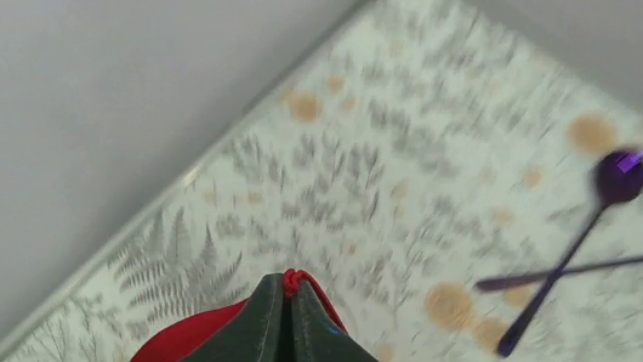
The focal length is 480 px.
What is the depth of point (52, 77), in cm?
31.6
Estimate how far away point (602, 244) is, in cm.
39.0
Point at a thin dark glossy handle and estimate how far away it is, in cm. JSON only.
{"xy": [515, 332], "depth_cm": 37.8}
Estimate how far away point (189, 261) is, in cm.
42.4
